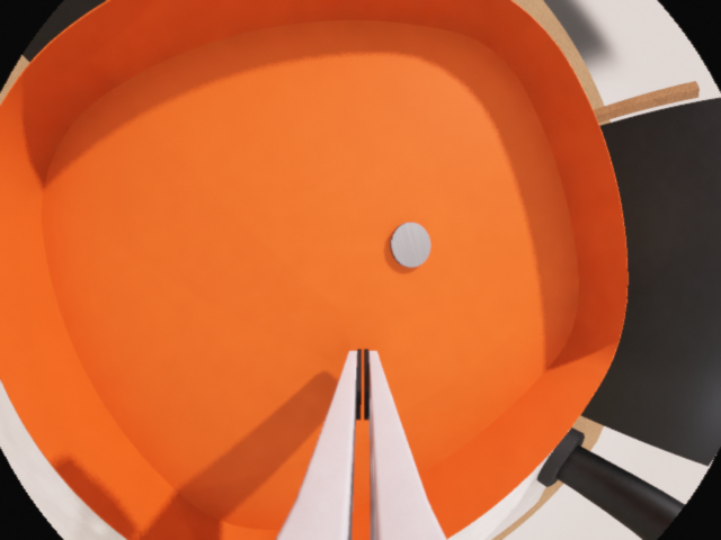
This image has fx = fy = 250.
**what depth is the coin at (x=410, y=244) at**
9.7 centimeters, roughly.

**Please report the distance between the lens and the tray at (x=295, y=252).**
8.5 centimeters from the camera.

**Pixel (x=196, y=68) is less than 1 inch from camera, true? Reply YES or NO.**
NO

